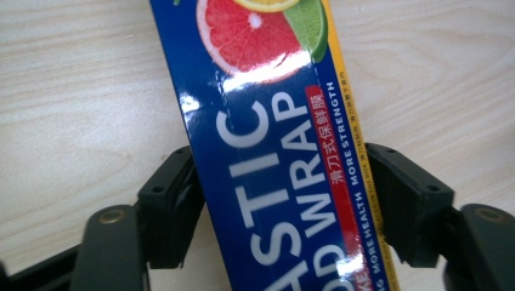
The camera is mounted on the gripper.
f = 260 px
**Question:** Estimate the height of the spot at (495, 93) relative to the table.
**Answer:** about 0.0 centimeters

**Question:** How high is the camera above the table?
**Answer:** about 12.2 centimeters

